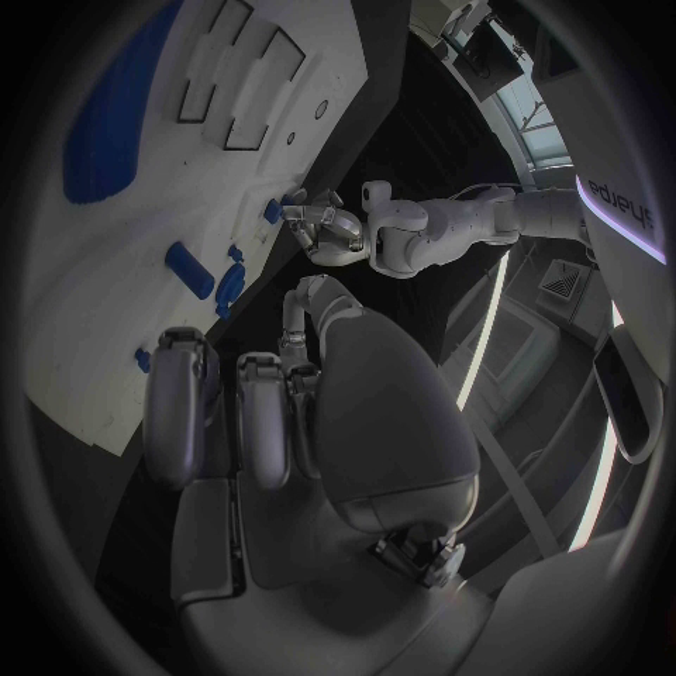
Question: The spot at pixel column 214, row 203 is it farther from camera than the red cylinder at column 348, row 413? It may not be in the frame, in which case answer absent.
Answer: absent

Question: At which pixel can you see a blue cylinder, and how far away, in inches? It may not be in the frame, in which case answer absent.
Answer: column 190, row 269, 4.1 in

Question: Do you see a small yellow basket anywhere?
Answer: No

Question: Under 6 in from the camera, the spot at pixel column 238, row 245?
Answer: No

